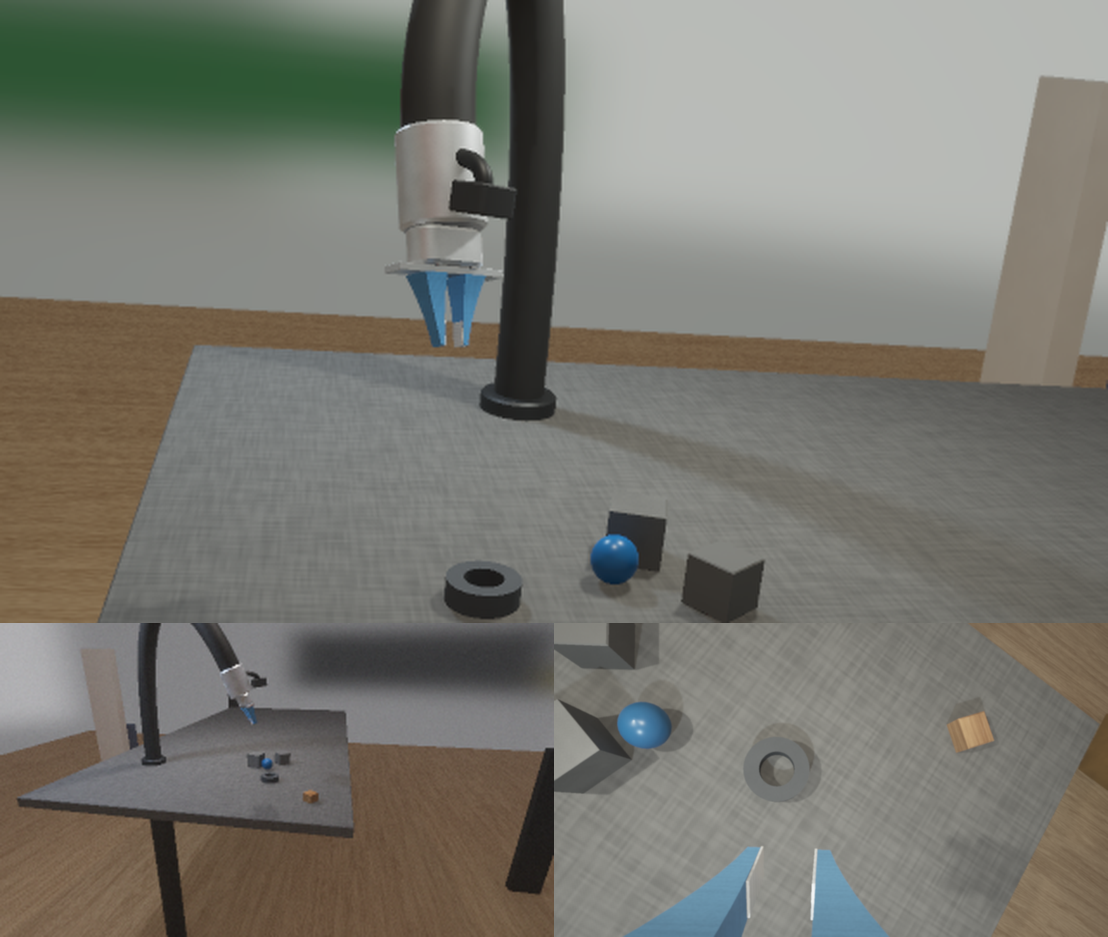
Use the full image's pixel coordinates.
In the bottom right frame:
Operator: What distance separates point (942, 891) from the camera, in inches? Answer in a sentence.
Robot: In camera coordinates, point (942, 891) has a depth of 12.0 in.
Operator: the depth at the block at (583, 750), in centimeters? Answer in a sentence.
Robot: The depth of the block at (583, 750) is 22.3 cm.
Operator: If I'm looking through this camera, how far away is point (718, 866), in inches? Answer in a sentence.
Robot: In this image, the depth of point (718, 866) is roughly 10.9 in.
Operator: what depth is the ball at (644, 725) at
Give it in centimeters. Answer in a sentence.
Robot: From where the picture was taken, the ball at (644, 725) is about 24.1 cm away.
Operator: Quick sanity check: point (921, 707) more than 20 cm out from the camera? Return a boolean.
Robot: True
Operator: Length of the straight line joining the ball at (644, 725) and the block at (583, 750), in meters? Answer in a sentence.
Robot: Going straight from the ball at (644, 725) to the block at (583, 750) covers 0.045 m.
